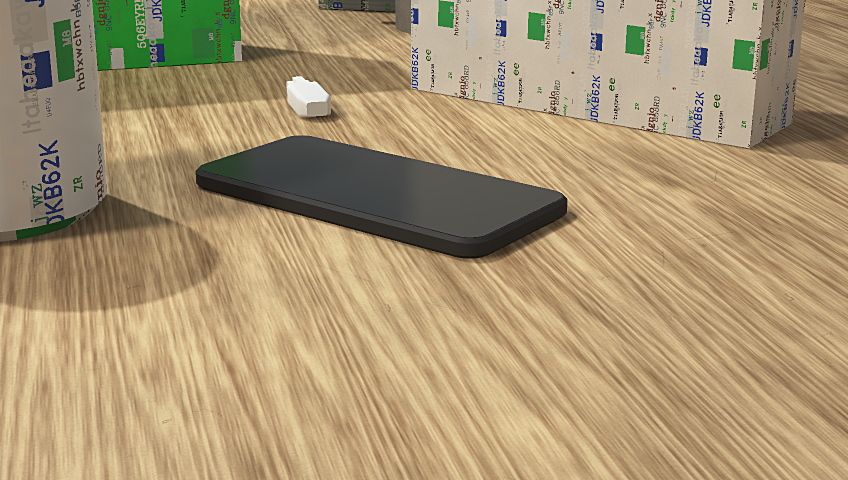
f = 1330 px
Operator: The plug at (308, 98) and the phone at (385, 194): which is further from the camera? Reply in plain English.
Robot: The plug is more distant.
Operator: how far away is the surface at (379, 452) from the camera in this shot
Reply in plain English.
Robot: Around 358 millimetres.
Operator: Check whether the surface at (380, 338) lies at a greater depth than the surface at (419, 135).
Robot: No.
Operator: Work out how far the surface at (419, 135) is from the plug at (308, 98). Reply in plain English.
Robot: They're about 64 millimetres apart.
